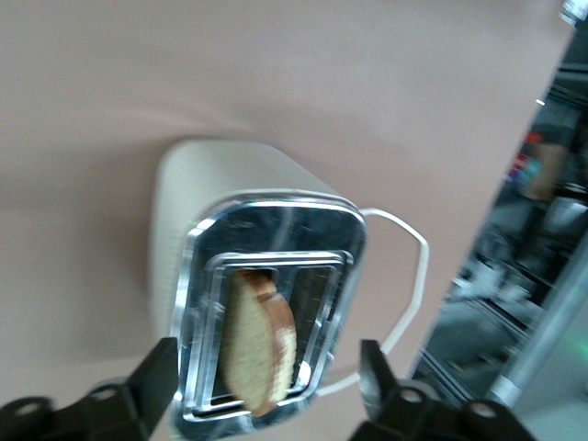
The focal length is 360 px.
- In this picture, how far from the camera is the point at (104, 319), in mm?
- 421 millimeters
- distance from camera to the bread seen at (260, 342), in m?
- 0.249 meters
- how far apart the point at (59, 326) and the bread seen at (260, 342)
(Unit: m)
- 0.291 meters
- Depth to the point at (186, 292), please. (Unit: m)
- 0.247 meters
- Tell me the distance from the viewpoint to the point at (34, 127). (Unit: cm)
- 31.2 centimeters
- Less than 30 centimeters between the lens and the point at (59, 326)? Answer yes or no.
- No
